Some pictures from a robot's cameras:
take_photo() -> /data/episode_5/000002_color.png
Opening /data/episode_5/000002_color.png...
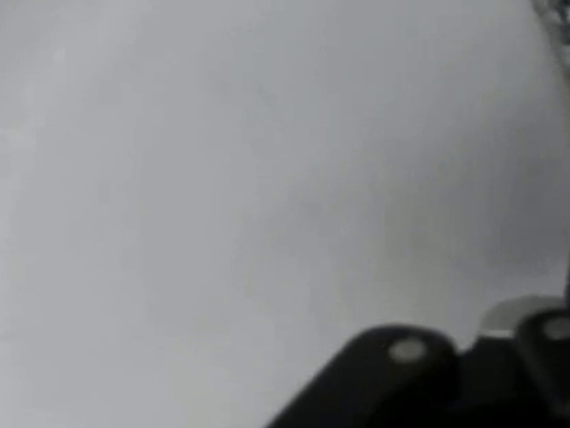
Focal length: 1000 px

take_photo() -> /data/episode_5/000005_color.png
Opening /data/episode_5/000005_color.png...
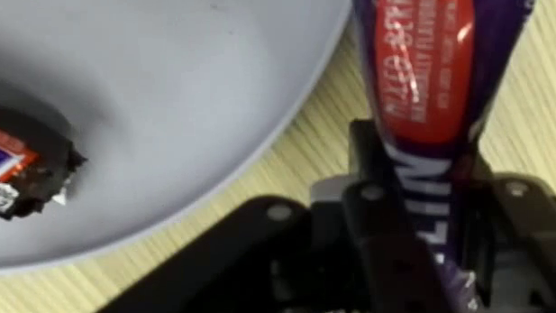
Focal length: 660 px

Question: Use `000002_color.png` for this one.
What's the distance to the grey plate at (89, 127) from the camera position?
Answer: roughly 18 cm

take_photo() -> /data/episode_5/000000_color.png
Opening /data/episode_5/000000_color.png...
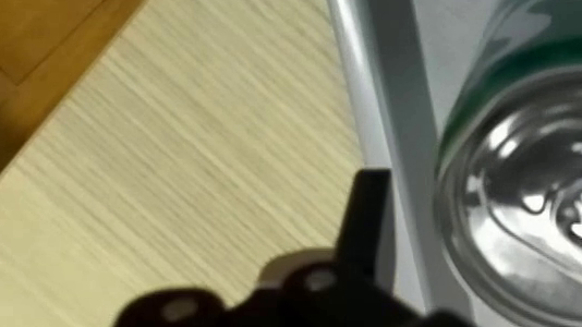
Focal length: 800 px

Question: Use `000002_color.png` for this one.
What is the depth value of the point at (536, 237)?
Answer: roughly 17 cm

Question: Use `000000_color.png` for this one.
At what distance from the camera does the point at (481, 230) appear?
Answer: roughly 13 cm

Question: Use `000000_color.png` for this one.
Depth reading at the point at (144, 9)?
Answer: roughly 26 cm

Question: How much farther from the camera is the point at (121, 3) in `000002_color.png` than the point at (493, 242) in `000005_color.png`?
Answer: 5 cm

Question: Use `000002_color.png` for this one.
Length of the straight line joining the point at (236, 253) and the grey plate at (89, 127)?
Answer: roughly 3 cm

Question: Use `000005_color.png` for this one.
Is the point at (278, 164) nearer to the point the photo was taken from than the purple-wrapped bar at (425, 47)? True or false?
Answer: false

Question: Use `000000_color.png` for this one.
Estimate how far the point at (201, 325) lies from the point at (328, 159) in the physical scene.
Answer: roughly 16 cm

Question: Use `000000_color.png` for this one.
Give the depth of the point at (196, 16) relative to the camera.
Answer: roughly 26 cm

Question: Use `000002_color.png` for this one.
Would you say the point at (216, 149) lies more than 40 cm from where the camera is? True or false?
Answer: false

